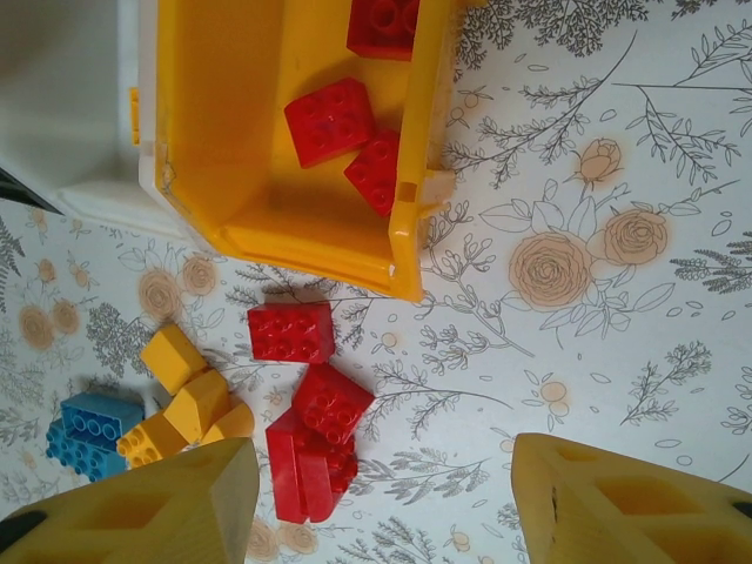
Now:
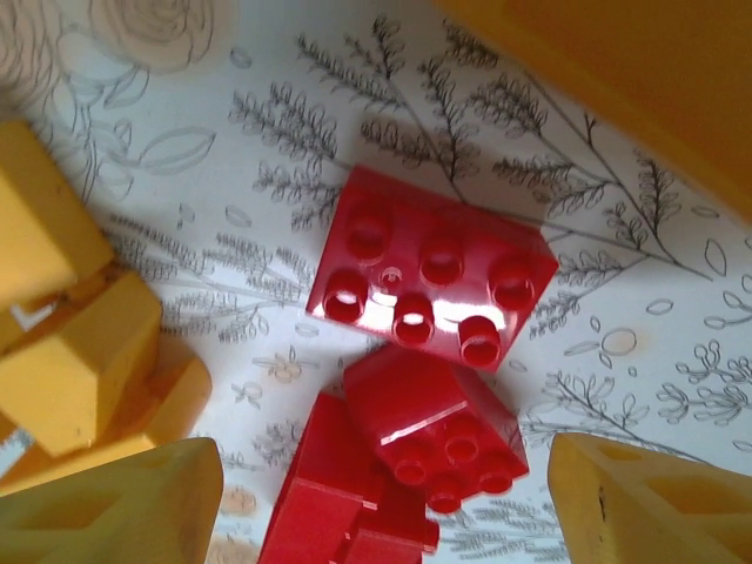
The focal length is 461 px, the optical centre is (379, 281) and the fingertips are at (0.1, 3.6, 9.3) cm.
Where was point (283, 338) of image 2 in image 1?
[269, 382]
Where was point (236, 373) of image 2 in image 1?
[259, 406]
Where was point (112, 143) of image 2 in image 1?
[198, 322]
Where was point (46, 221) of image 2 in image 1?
[181, 353]
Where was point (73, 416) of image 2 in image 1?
[192, 422]
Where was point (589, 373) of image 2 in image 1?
[387, 360]
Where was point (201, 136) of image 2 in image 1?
[220, 310]
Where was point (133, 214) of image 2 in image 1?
[209, 346]
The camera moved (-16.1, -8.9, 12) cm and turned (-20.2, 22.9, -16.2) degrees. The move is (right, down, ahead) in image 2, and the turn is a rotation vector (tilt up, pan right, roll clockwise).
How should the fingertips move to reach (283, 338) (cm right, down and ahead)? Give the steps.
Match in image 1: (269, 382)
Lens distortion: small
Without the rotation = (269, 382) rotated by (20.2, -22.9, 16.2) degrees = (36, 149)
Parallax in x = 36 - 283 = -247 px
Pixels from centre = 36 - 379 = -343 px
Depth = (focal length * move right - pixels from centre * move ahead) / parallax = (461 * (-16.1) - (-343) * 12) / (-247) = (-7422.1 - (-4116)) / (-247) = -3306.1 / (-247) = 13.4 cm
Right of the camera = (x - centre x) * depth / focal length = (283 - 379) * 13.4 / 461 = -2.8 cm
Down from the camera = (y - centre y) * depth / focal length = (338 - 281) * 13.4 / 461 = 1.7 cm
Offset = (right, down, depth) - fingertips = (-2.8, 1.7, 13.4) - (0.1, 3.6, 9.3) = (-2.9, -1.9, 4.1) cm
Between the fingers? no
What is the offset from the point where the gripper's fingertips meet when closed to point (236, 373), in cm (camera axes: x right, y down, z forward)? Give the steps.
Match in image 1: (259, 406)
Lens distortion: small
Without the rotation = (259, 406) rotated by (20.2, -22.9, 16.2) degrees = (18, 173)
Parallax in x = 18 - 236 = -218 px
Pixels from centre = 18 - 379 = -361 px
Depth = (focal length * move right - pixels from centre * move ahead) / parallax = (461 * (-16.1) - (-361) * 12) / (-218) = (-7422.1 - (-4332)) / (-218) = -3090.1 / (-218) = 14.2 cm
Right of the camera = (x - centre x) * depth / focal length = (236 - 379) * 14.2 / 461 = -4.4 cm
Down from the camera = (y - centre y) * depth / focal length = (373 - 281) * 14.2 / 461 = 2.8 cm
Offset = (right, down, depth) - fingertips = (-4.4, 2.8, 14.2) - (0.1, 3.6, 9.3) = (-4.5, -0.8, 4.9) cm
Between the fingers? no
